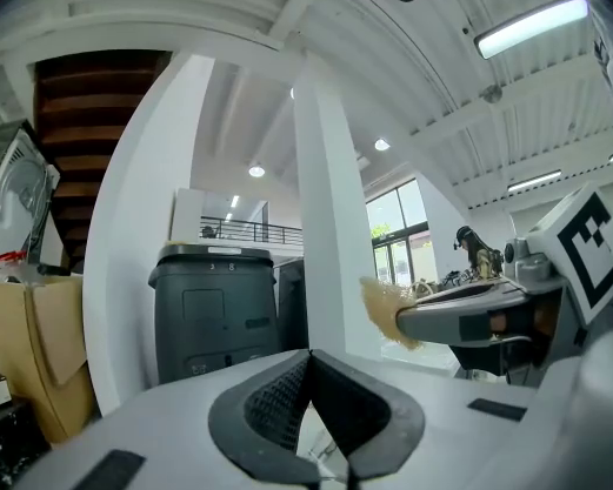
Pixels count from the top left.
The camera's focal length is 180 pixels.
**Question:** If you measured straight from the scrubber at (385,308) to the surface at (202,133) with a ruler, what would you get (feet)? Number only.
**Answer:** 14.8

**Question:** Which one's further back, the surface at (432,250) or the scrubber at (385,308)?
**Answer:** surface at (432,250)

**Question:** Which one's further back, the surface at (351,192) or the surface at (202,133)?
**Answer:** surface at (202,133)

